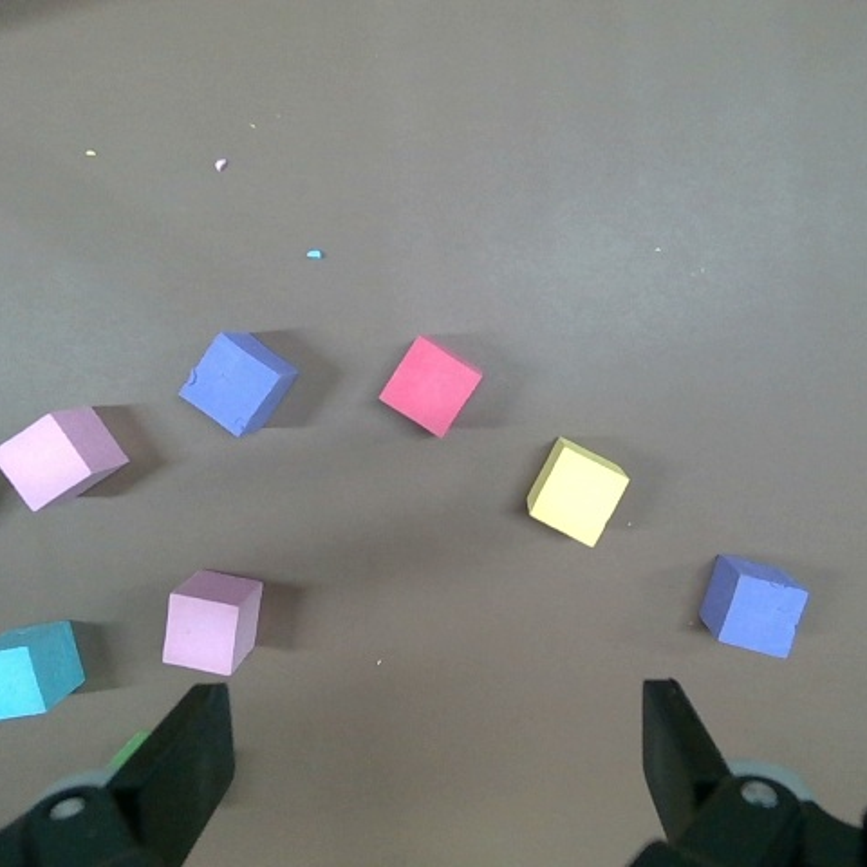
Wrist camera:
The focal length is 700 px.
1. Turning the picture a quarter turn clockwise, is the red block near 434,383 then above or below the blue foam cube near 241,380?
Below
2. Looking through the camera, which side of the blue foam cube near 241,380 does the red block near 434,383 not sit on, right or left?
Left
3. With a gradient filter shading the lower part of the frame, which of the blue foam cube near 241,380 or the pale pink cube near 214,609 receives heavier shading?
The pale pink cube
